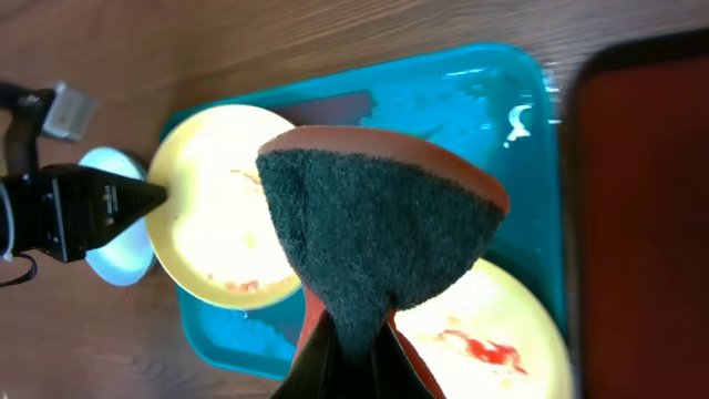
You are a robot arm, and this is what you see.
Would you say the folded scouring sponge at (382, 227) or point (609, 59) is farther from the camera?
point (609, 59)

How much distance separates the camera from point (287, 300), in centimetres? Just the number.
38.7

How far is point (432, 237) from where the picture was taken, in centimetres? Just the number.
7.7

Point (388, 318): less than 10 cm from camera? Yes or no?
yes

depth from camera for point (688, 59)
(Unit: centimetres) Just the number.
22.4

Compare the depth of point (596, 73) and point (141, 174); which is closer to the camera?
point (596, 73)

